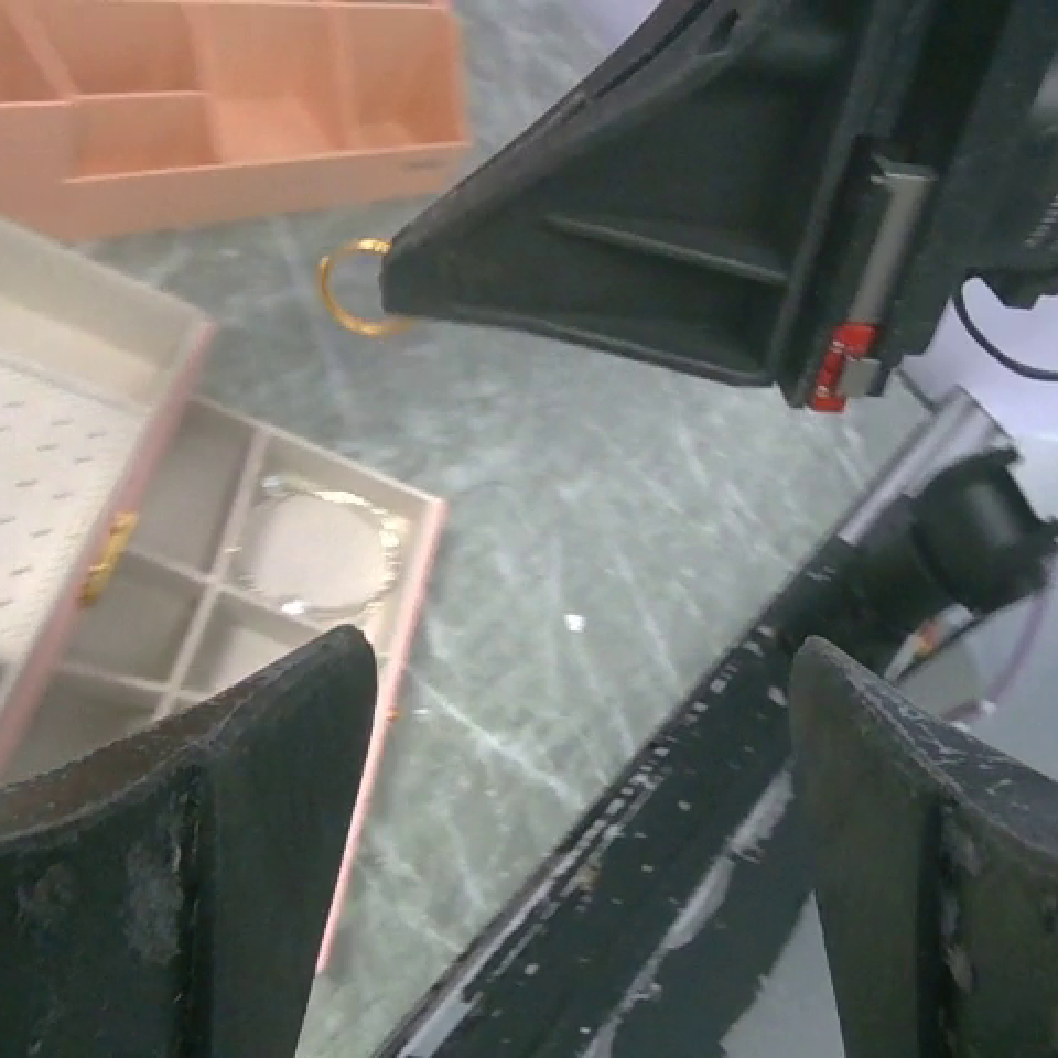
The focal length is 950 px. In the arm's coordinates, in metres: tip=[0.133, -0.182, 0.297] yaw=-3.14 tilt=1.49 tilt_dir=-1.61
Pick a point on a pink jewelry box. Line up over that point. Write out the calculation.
Pink jewelry box: pixel (14, 549)
Spot straight below the gripper: (217, 948)
Offset right in the image ≈ -0.105 m
Offset up in the image ≈ 0.102 m
Image right, in the arm's axes = (cos(yaw), sin(yaw)) = (cos(-3.14), sin(-3.14)) = (-1.000, -0.002)
Image up, in the arm's axes = (-sin(yaw), cos(yaw)) = (0.002, -1.000)
Move = offset right * image right + offset up * image up = -0.105 * (-1.000, -0.002) + 0.102 * (0.002, -1.000) = (0.105, -0.102) m
Goal = tip + move = (0.133, -0.182) + (0.105, -0.102) = (0.238, -0.284) m
Length of the move = sqrt(0.105^2 + (-0.102)^2) = 0.146 m
Already lined up (within 0.02 m)? 0.146 >= 0.02, so no
